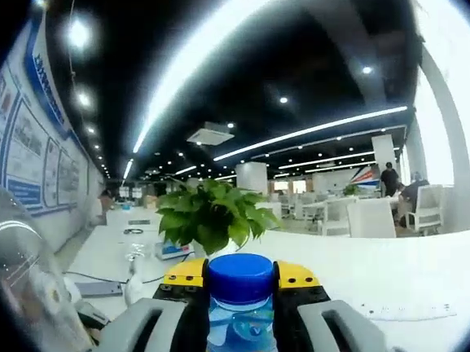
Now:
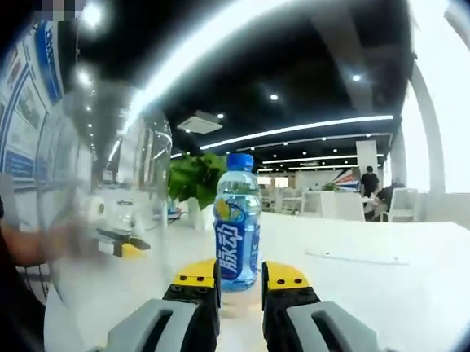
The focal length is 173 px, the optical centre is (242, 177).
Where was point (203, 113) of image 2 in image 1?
[211, 124]
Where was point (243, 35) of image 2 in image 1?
[242, 37]
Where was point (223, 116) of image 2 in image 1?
[233, 125]
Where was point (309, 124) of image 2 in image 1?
[322, 124]
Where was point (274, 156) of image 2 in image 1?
[290, 161]
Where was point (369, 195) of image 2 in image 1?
[392, 194]
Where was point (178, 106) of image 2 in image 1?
[184, 120]
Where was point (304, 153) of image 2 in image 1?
[319, 155]
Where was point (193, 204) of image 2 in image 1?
[199, 247]
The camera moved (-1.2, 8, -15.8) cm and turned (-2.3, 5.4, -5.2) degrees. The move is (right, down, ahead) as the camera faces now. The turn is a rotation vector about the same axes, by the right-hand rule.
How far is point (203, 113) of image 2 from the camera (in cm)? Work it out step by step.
In image 1: (211, 124)
Lens distortion: small
Without the rotation = (211, 124) rotated by (2.3, -5.4, 5.2) degrees = (199, 112)
Parallax in x = 199 - 203 = -4 px, too small to triangulate
Depth ≈ 369.9 cm
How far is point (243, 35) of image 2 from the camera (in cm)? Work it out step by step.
In image 1: (242, 37)
Lens distortion: too large to triangulate
Depth ≈ 166.8 cm
